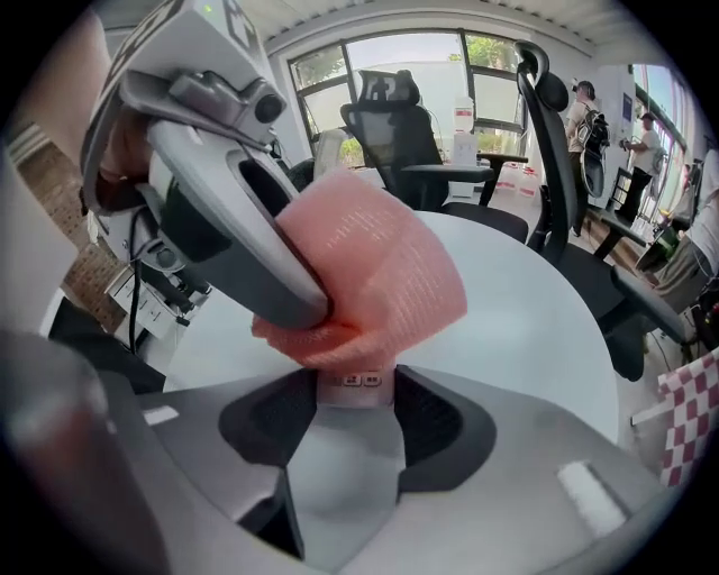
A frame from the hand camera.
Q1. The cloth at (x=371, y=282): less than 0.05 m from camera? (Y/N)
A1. N

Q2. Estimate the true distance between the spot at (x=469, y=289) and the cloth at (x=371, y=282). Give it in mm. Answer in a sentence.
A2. Taking depth into account, the spot at (x=469, y=289) and the cloth at (x=371, y=282) are 125 mm apart.

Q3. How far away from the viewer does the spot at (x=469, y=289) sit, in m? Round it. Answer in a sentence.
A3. In this image, the depth of the spot at (x=469, y=289) is roughly 0.15 m.

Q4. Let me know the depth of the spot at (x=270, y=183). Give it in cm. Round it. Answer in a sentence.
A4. The estimated depth of the spot at (x=270, y=183) from the camera is 10 cm.

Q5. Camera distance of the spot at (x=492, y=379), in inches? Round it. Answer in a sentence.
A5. The z-distance from the camera to the spot at (x=492, y=379) is 4 in.

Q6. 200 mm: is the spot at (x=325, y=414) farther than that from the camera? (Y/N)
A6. N

